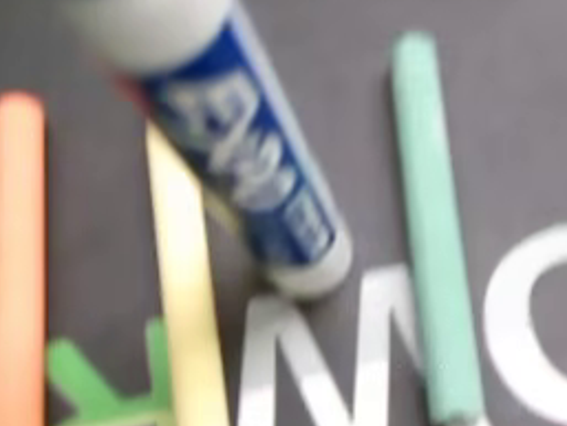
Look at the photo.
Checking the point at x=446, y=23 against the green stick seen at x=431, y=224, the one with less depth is the green stick seen at x=431, y=224.
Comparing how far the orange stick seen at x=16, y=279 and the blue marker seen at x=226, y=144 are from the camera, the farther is the orange stick.
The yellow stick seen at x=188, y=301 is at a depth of 14.9 centimetres.
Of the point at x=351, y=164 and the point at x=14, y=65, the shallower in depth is the point at x=351, y=164.
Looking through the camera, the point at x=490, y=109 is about 16.0 centimetres away.
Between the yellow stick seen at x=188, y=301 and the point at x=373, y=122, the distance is 5.4 centimetres.
